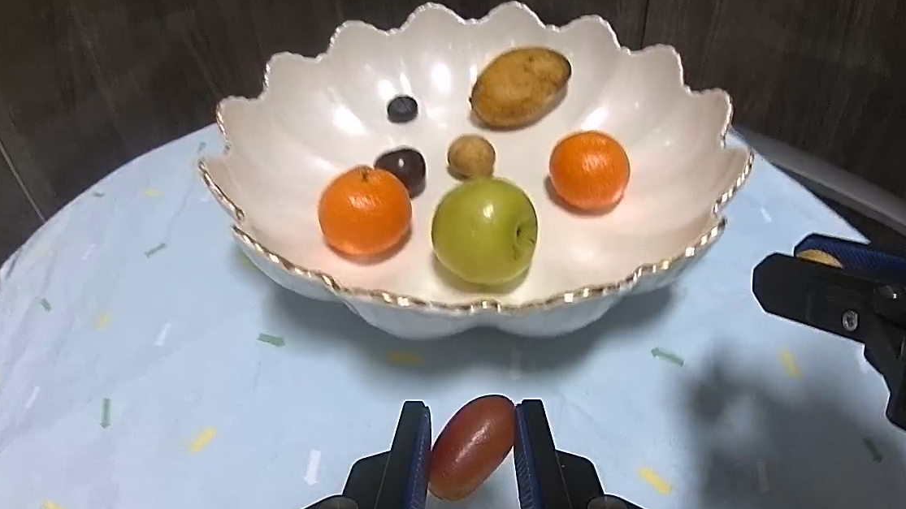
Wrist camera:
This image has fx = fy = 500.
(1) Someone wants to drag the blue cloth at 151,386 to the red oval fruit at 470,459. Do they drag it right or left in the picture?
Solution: Right.
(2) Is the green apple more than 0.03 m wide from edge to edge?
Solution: Yep.
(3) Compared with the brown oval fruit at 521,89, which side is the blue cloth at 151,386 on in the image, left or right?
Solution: Left.
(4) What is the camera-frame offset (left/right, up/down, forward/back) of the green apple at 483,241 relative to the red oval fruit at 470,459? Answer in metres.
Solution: 0.006 m right, 0.061 m up, 0.094 m forward.
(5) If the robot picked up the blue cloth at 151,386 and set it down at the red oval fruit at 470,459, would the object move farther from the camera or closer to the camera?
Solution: Closer.
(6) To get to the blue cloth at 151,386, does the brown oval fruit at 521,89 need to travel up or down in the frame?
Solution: Down.
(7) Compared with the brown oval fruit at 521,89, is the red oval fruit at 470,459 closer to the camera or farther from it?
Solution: Closer.
